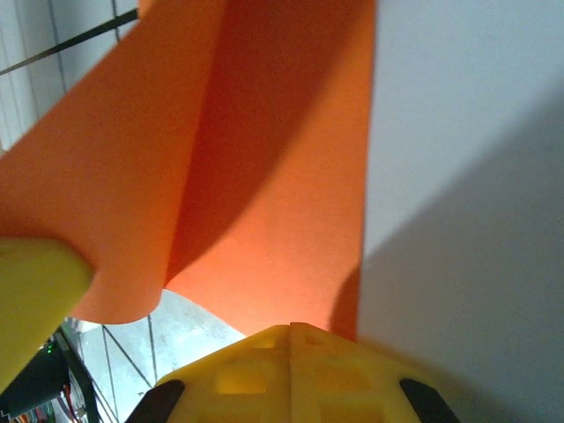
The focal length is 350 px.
If I'm looking through this camera, how far away is pixel (434, 384)?
A) 17 cm B) 7 cm C) 11 cm
B
Compute the depth of pixel (206, 389) in camera coordinates.
A) 45 cm B) 23 cm C) 12 cm D) 6 cm
D
What is the distance between the camera and pixel (300, 187)?
A) 4 cm B) 9 cm
B
Need depth of pixel (300, 336) from the camera.
A) 5 cm B) 8 cm
B
How much distance separates the camera from pixel (352, 116)?
A) 4 cm B) 7 cm
B
